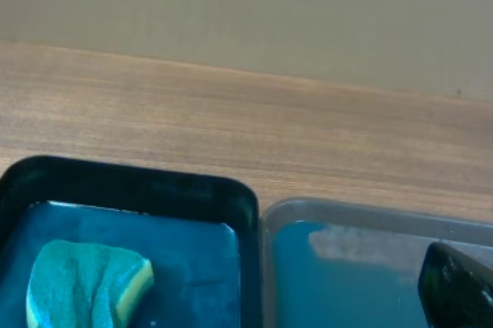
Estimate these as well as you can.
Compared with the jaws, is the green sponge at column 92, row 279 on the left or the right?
For the green sponge at column 92, row 279, it's left.

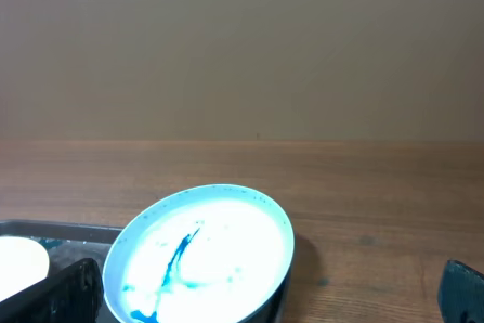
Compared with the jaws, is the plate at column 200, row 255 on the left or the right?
For the plate at column 200, row 255, it's left.

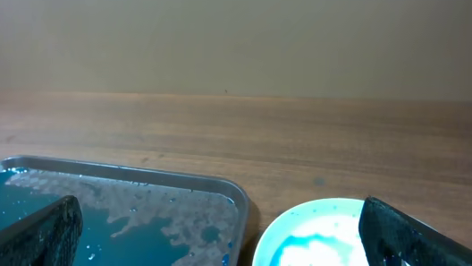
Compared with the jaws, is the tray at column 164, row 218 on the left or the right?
For the tray at column 164, row 218, it's left.

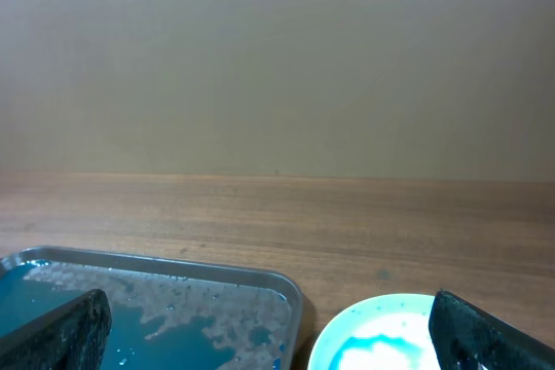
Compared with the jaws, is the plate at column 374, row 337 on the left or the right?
For the plate at column 374, row 337, it's right.

